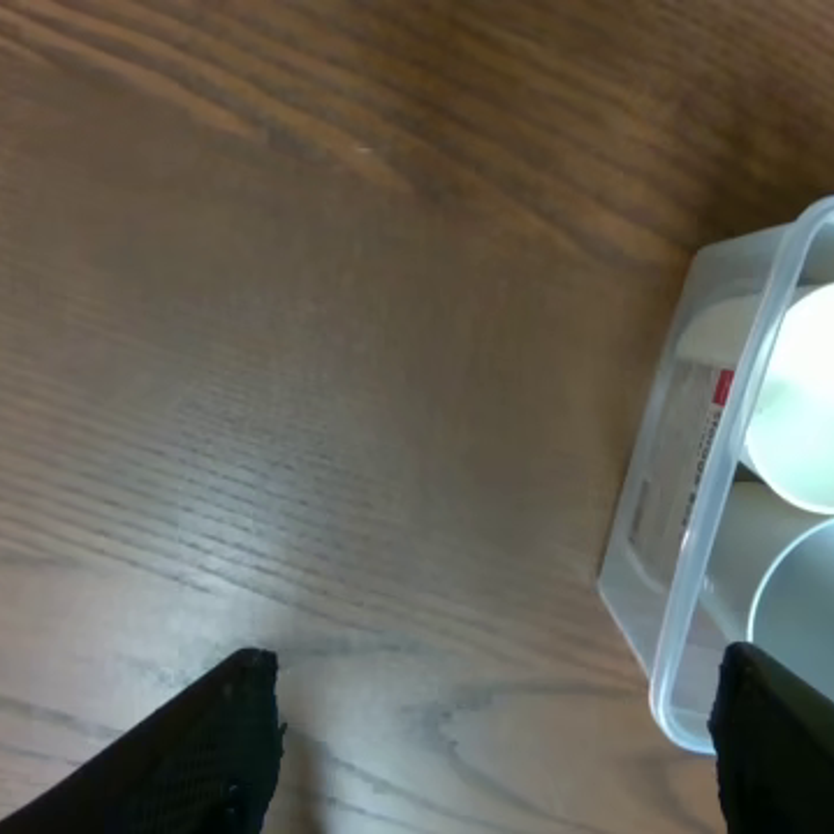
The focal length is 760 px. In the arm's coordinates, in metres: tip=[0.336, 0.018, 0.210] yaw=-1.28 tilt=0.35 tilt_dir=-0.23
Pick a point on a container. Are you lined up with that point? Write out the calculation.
Container: at (652, 608)
Going straight down, the gripper lands at: (380, 418)
Gap right in the image ≈ 0.091 m
Gap up in the image ≈ -0.058 m
Image right, in the arm's axes = (cos(yaw), sin(yaw)) = (cos(-1.28), sin(-1.28)) = (0.287, -0.958)
Image up, in the arm's axes = (-sin(yaw), cos(yaw)) = (0.958, 0.287)
Move = gap right × image right + gap up × image up = 0.091 × (0.287, -0.958) + (-0.058) × (0.958, 0.287) = (-0.029, -0.104) m
Goal = tip + move = (0.336, 0.018) + (-0.029, -0.104) = (0.307, -0.086) m
Length of the move = √((-0.029)² + (-0.104)²) = 0.108 m
Lined up (within 0.02 m)? 0.108 ≥ 0.02, so no
